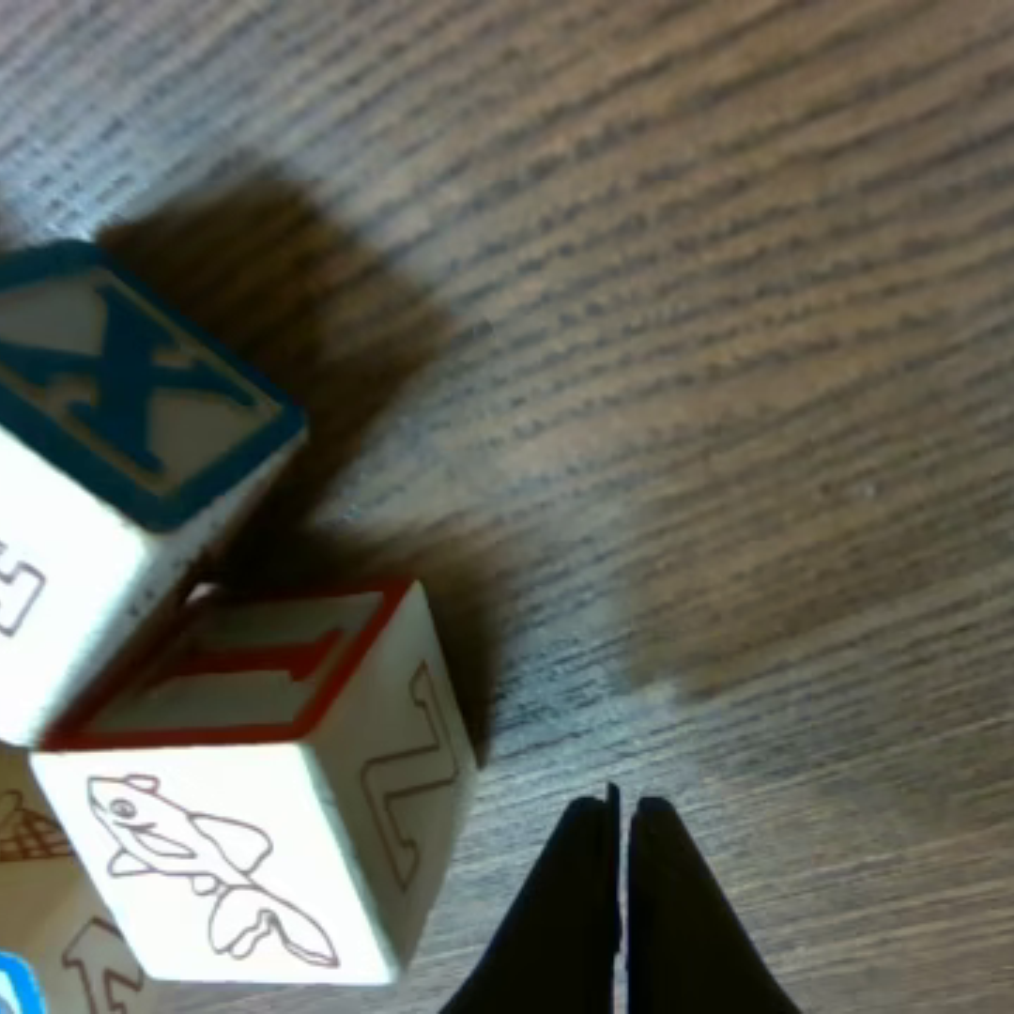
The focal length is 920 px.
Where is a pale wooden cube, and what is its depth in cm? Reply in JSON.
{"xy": [257, 773], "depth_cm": 8.0}
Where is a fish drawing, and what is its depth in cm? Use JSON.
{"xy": [209, 849], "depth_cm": 8.5}
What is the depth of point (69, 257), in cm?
8.8
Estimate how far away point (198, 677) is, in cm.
9.1
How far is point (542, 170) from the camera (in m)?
0.084
